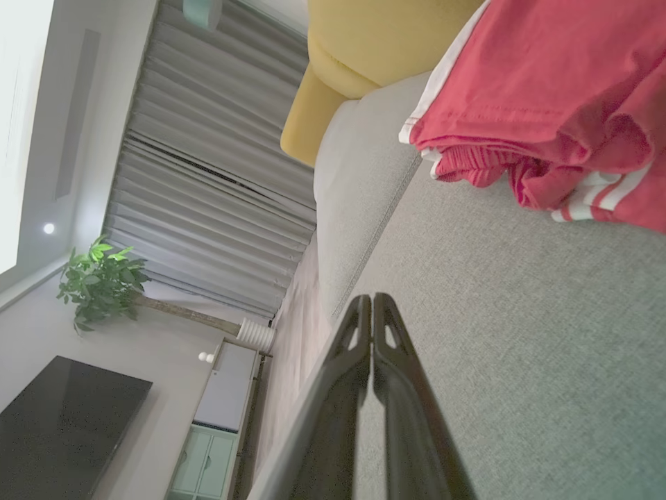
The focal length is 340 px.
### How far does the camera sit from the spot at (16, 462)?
Estimated at 1927 millimetres.

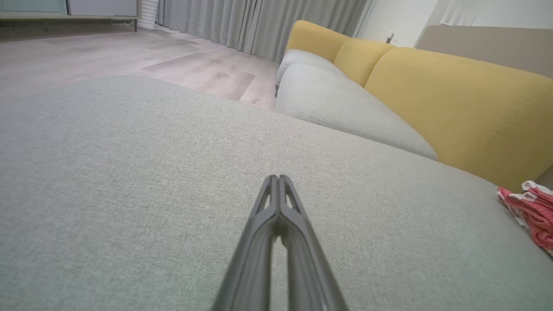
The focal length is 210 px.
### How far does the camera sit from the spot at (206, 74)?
Estimated at 1829 millimetres.

